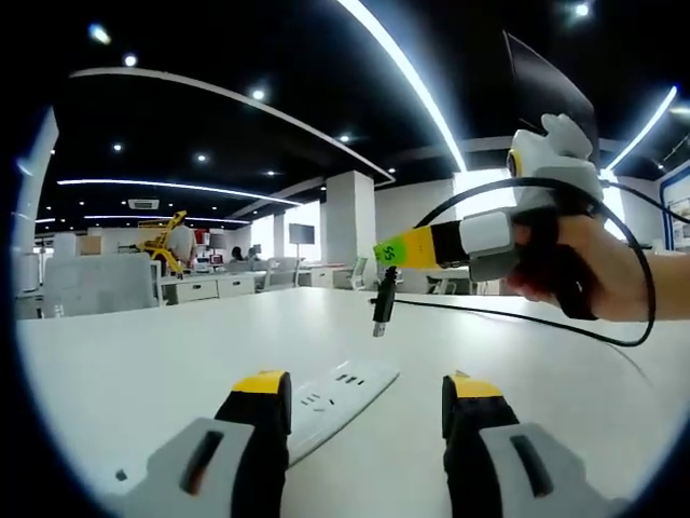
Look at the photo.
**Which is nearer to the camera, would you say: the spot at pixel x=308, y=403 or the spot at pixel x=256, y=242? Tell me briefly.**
That would be the spot at pixel x=308, y=403.

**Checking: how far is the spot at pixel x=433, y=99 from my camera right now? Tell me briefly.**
185 cm, roughly.

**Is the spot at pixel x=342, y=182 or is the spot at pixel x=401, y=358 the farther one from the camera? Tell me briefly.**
The spot at pixel x=342, y=182, it's more distant.

